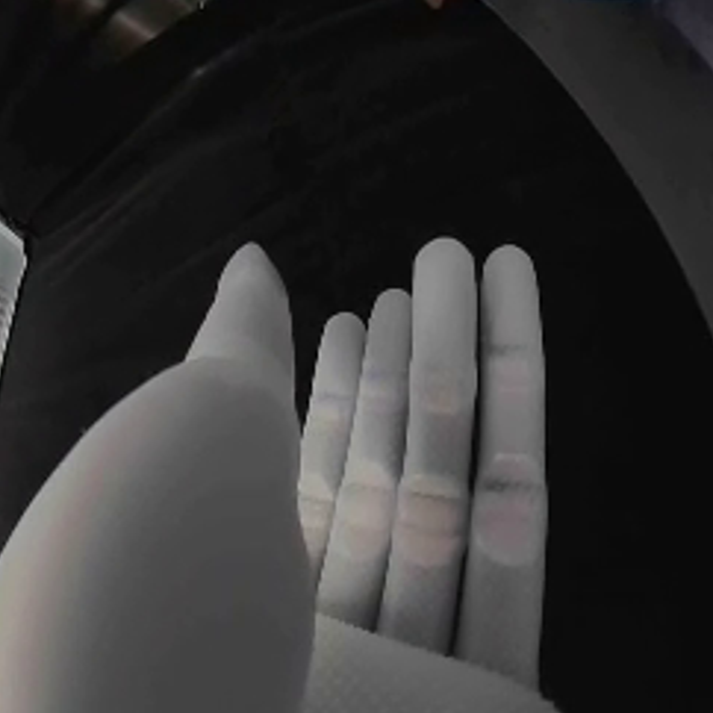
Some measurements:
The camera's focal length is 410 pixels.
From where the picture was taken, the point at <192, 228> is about 94.3 centimeters away.
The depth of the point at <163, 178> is 106.7 centimeters.
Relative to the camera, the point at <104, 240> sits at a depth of 107.4 centimeters.
